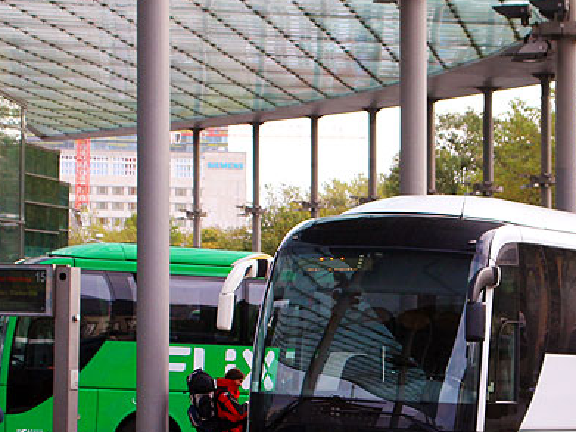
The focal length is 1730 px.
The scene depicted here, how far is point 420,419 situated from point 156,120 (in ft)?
15.5

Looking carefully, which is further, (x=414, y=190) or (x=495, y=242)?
(x=414, y=190)

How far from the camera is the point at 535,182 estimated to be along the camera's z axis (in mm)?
48714

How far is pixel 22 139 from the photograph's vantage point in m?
46.6

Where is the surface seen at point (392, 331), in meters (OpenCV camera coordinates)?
(0.94, 1.04, 15.62)

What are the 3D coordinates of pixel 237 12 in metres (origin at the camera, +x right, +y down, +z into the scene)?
(-1.31, -5.40, 46.48)

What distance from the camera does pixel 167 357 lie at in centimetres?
1802

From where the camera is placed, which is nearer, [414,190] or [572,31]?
[414,190]

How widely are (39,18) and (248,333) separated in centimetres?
2308

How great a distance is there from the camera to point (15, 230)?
45656 mm

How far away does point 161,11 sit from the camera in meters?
18.2

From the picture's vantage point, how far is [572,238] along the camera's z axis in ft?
56.3

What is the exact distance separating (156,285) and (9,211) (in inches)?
1096

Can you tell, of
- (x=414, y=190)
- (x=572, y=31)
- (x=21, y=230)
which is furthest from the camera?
(x=21, y=230)

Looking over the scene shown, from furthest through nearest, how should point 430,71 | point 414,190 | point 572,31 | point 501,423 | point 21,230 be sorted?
point 430,71
point 21,230
point 572,31
point 414,190
point 501,423

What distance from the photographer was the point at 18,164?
45.8 meters

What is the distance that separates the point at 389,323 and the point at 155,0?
15.5 feet

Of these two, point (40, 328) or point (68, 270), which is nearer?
point (68, 270)

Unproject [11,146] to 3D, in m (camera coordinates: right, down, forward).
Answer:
(-7.11, -1.77, 45.43)

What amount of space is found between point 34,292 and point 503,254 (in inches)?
171

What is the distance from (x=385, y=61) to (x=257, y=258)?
35.0 m

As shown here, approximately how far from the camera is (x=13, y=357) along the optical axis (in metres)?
27.5

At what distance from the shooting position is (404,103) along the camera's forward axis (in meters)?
23.0
